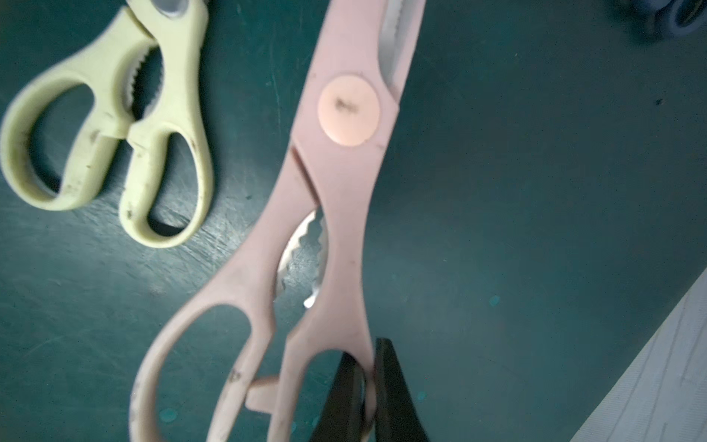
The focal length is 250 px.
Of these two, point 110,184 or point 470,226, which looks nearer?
point 110,184

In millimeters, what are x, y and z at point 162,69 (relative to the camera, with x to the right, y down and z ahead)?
(-90, -67, 117)

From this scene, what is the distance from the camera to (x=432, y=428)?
0.794 ft

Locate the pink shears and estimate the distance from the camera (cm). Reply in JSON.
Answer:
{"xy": [342, 173], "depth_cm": 7.0}

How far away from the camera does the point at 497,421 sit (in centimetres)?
26.1

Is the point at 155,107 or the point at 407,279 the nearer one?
the point at 155,107

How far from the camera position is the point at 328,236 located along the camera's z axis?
0.075 metres

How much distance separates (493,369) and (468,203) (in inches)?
6.28

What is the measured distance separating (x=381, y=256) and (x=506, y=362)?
0.557 ft

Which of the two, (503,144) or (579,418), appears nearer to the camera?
(503,144)

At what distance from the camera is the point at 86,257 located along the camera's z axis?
140mm

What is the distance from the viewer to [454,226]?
0.181 metres

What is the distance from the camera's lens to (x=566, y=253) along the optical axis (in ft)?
0.686

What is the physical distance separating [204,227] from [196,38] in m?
0.089

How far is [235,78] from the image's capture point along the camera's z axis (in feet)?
0.421

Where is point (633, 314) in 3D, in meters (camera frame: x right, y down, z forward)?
(0.279, 0.086, 0.249)

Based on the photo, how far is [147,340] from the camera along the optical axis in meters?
0.161

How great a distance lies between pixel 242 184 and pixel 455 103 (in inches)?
5.37
